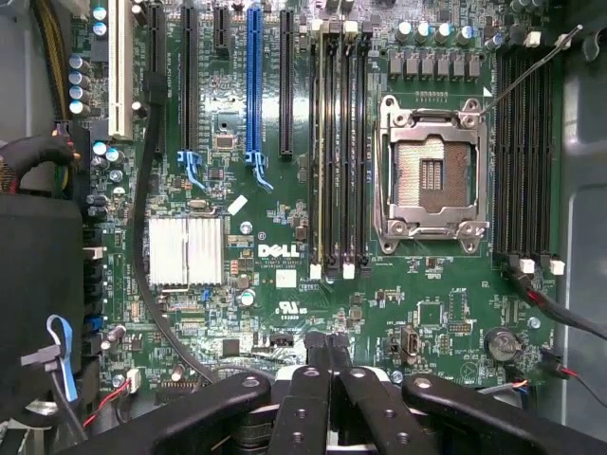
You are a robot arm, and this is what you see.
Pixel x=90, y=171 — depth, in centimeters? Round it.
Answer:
23 centimeters
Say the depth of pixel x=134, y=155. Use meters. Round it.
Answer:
0.24 meters
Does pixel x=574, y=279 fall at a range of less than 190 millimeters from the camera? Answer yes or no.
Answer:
no
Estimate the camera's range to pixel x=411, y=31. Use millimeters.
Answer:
243 millimeters
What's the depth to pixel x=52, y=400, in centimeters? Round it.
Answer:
19 centimeters
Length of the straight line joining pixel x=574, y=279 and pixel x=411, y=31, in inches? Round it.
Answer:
8 inches
